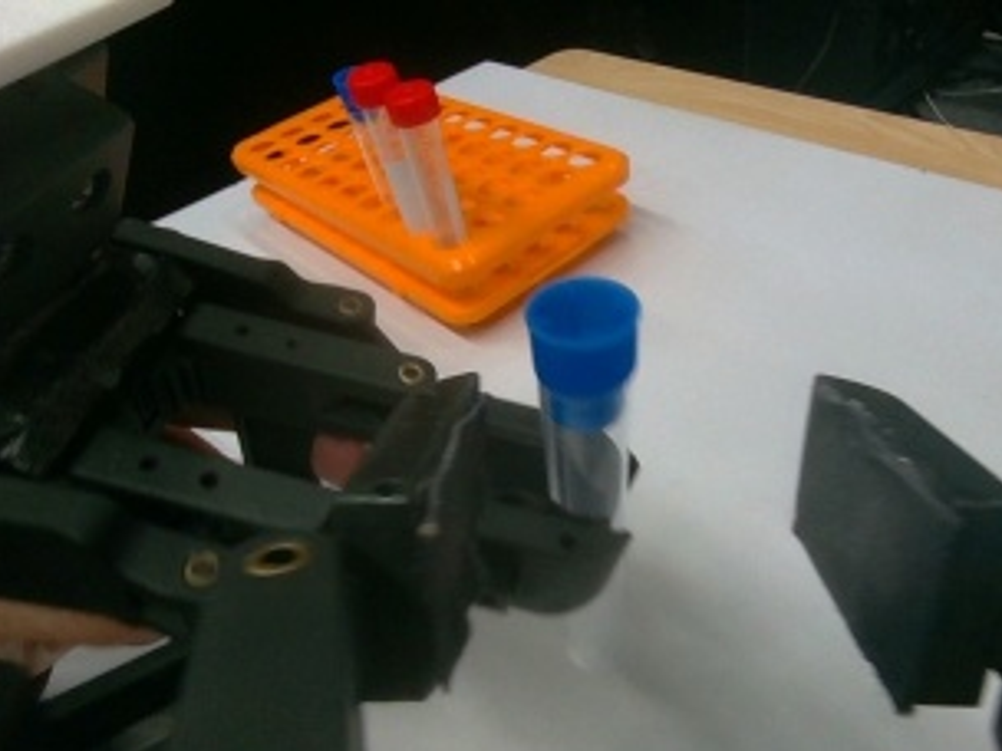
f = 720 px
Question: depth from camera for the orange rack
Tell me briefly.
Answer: Looking through the camera, the orange rack is about 14 in away.

